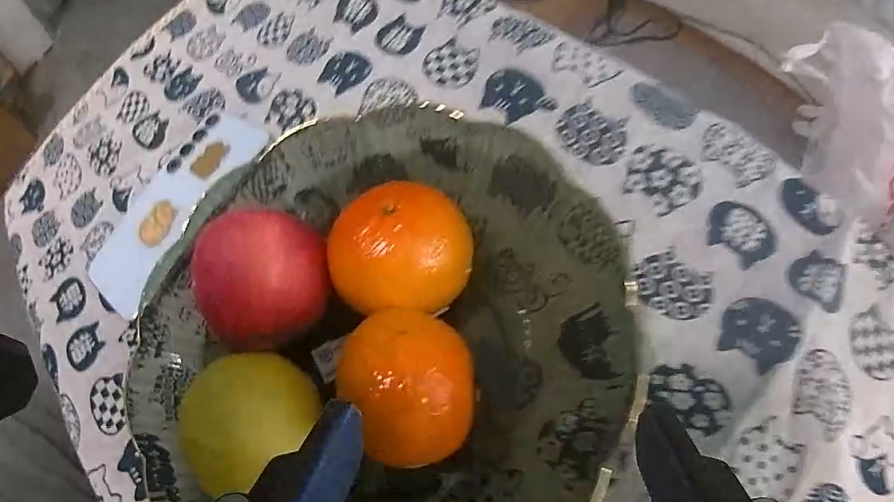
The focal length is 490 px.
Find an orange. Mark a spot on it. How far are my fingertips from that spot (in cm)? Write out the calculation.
Where the fingertips would meet: at (500, 423), depth ≈ 12.9 cm
Orange: at (404, 367), depth ≈ 17.8 cm
Ahead = object depth − fingertip depth = 17.8 − 12.9 = 4.9 cm
Right of the fingertips ≈ -3.5 cm
Down from the fingertips ≈ -0.7 cm
Distance = √(ahead² + right² + down²) = √(4.9² + (-3.5)² + (-0.7)²) = 6.1 cm
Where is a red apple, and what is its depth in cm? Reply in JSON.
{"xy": [258, 266], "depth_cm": 19.8}
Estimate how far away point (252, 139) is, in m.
0.300
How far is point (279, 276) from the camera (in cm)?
20.1
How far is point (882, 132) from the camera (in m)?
0.434
